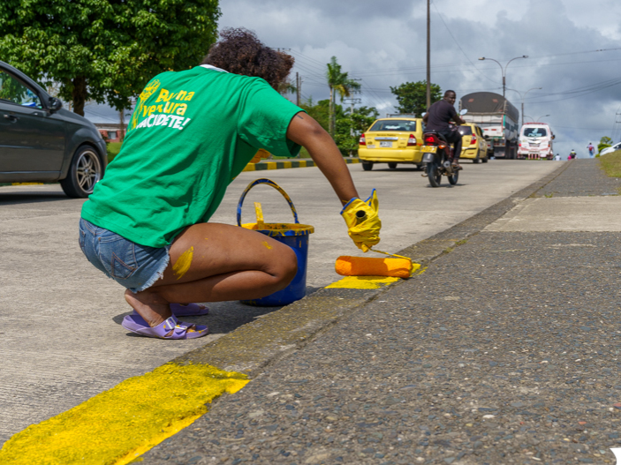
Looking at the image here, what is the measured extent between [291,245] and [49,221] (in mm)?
4282

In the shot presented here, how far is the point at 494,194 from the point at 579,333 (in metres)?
8.94

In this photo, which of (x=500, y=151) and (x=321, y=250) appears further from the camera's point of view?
(x=500, y=151)

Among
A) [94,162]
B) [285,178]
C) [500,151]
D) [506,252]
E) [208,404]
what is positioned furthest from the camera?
[500,151]

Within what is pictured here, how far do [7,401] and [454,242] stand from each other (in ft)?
12.6

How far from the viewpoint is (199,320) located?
3367mm

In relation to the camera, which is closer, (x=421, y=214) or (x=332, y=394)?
(x=332, y=394)

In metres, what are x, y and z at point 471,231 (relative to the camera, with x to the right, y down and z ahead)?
(1.36, -0.01, 6.26)

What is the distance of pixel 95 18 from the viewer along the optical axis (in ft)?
70.1

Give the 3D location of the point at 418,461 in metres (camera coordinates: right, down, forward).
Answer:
(0.25, 0.54, 1.76)

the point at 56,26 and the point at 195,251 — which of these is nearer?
the point at 195,251

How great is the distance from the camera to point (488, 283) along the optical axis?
3840 mm

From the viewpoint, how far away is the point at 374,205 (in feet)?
10.8

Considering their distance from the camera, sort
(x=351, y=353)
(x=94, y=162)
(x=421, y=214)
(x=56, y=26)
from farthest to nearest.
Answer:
(x=56, y=26), (x=94, y=162), (x=421, y=214), (x=351, y=353)

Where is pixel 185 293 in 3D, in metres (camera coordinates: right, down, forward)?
(-0.50, 0.25, 3.02)

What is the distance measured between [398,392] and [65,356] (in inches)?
50.5

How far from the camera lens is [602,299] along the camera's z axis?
11.0ft

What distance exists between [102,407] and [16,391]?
388mm

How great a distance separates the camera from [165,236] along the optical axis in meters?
2.86

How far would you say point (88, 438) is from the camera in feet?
6.39

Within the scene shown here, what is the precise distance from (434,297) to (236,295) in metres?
0.99

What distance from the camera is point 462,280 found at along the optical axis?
3.96 m

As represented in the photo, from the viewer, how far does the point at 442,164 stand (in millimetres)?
13118
